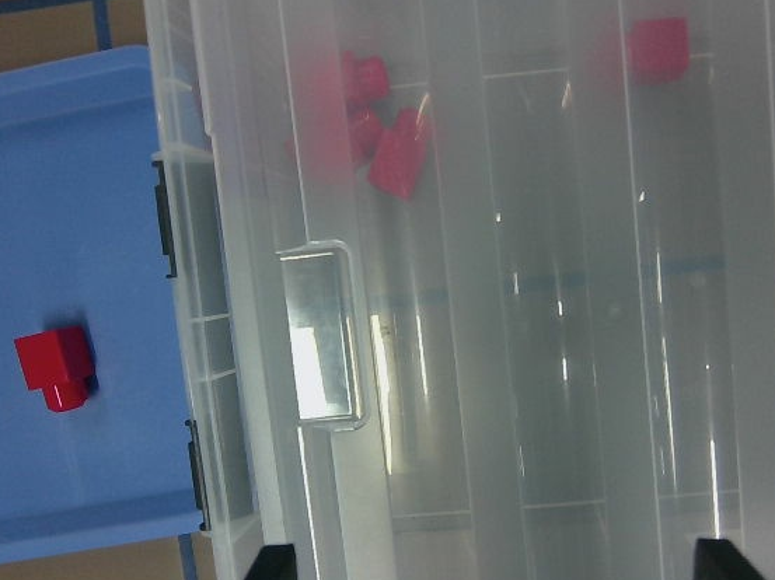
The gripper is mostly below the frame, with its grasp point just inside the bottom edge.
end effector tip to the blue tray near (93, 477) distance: 423 millimetres.
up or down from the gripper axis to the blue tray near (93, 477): Down.
